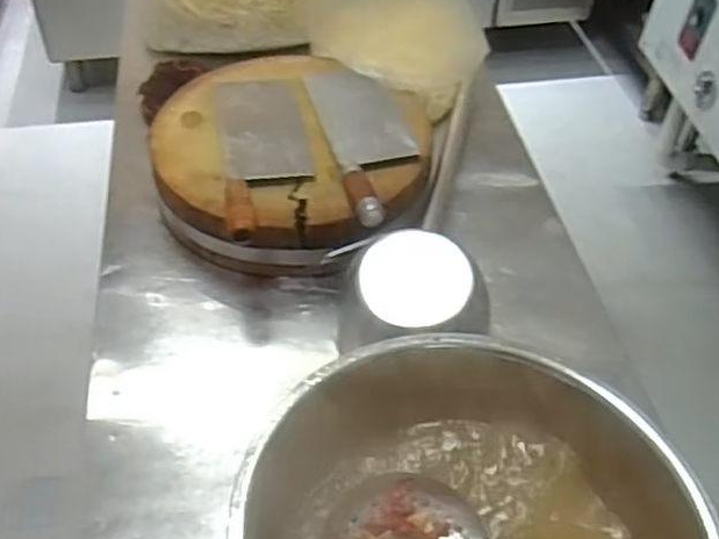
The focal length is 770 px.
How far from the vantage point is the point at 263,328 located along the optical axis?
2.933ft

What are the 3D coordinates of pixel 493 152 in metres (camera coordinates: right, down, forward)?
(0.190, -0.168, 1.125)

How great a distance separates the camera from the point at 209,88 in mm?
1071

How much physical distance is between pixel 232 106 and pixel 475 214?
1.181 ft

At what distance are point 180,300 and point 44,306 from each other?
1255 mm

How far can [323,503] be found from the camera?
68.2 cm

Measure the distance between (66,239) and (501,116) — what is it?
1.47 meters

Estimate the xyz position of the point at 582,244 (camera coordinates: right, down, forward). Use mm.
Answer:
(636, -71, 2266)

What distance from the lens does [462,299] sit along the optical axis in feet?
2.60

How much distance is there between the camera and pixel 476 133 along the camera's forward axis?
45.73 inches

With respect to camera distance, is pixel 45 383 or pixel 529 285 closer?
pixel 529 285

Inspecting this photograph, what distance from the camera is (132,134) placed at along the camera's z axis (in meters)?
1.13

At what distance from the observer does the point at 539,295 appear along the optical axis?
0.94 meters

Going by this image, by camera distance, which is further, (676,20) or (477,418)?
(676,20)

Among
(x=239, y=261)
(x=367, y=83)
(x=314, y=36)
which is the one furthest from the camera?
(x=314, y=36)

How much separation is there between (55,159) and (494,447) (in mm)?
2074

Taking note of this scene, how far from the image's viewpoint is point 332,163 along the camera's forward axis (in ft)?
3.15

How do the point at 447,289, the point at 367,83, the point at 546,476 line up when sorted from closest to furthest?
the point at 546,476
the point at 447,289
the point at 367,83

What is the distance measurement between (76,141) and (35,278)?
58.7 centimetres

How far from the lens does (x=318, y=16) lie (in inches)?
45.86

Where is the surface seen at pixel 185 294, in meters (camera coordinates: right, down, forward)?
(-0.214, 0.030, 0.920)

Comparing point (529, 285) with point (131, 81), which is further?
point (131, 81)

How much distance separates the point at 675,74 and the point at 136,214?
1514mm
